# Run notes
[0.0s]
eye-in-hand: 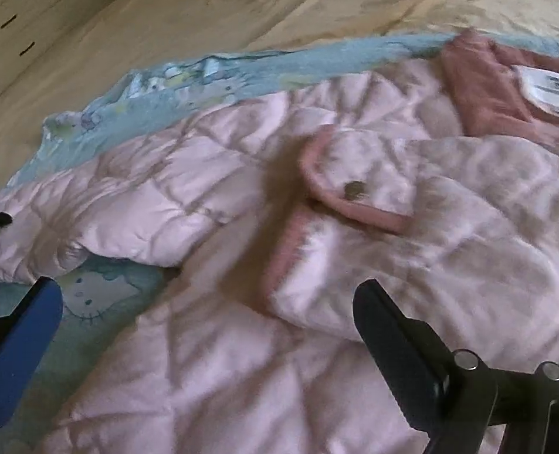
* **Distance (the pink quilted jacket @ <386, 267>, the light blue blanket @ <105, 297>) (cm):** 22.8
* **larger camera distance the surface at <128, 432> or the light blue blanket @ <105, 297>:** light blue blanket @ <105, 297>
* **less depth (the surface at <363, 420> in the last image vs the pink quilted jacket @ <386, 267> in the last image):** surface at <363, 420> in the last image
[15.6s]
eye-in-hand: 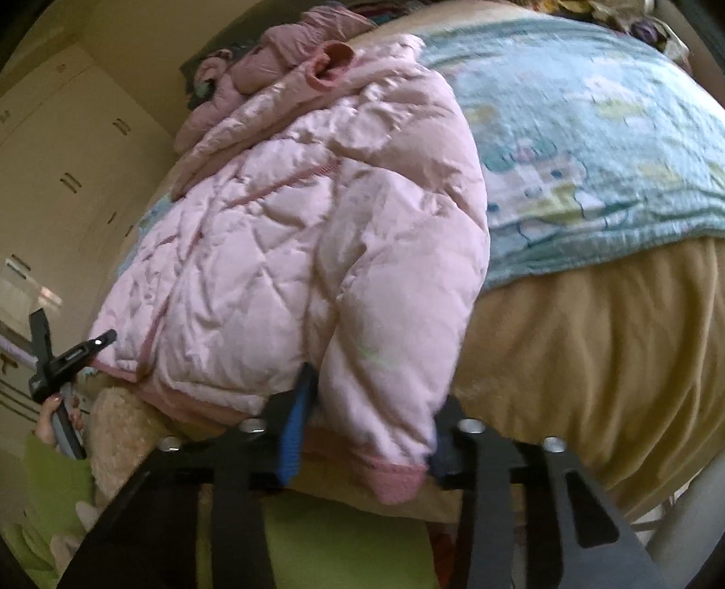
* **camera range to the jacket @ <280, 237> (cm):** 17.0
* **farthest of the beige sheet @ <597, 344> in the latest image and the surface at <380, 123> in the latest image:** surface at <380, 123> in the latest image
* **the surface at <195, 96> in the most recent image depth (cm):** 125.2
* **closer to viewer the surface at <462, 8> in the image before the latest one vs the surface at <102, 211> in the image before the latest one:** surface at <102, 211> in the image before the latest one
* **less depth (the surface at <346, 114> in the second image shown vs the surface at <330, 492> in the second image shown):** surface at <330, 492> in the second image shown
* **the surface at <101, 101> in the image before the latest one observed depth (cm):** 52.2
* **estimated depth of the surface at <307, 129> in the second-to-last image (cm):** 29.0
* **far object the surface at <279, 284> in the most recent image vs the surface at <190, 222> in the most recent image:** surface at <190, 222> in the most recent image
